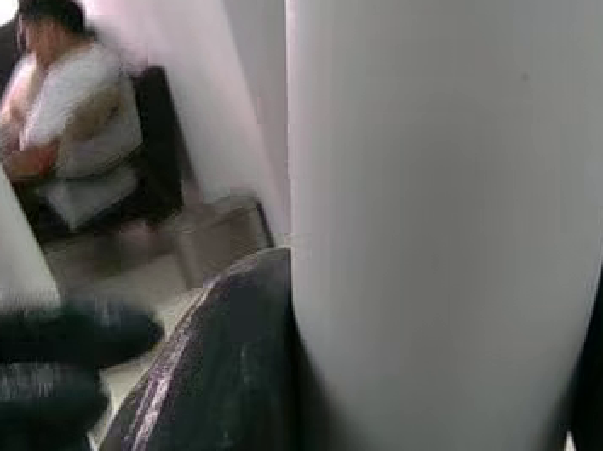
### How far from the camera would you say the surface at (x=336, y=142) is in cm?
6.3

### What distance is the leg located at (x=452, y=138) from the camera at in cm?
5.9

### Tell me how far into the scene the surface at (x=556, y=261) sits, measured from the camera. (in cm)
6.3

### Q: distance between the leg located at (x=452, y=138) and the surface at (x=406, y=172) in cm?
0.5

### how far is it the surface at (x=556, y=261) to the surface at (x=259, y=342)
(in cm)
3.0

### What is the true 3D distance from the surface at (x=336, y=142) to the surface at (x=336, y=368) in cm?
2.3

### So is the surface at (x=501, y=199) further from the camera than 10 cm, would you say? Return a boolean.
false

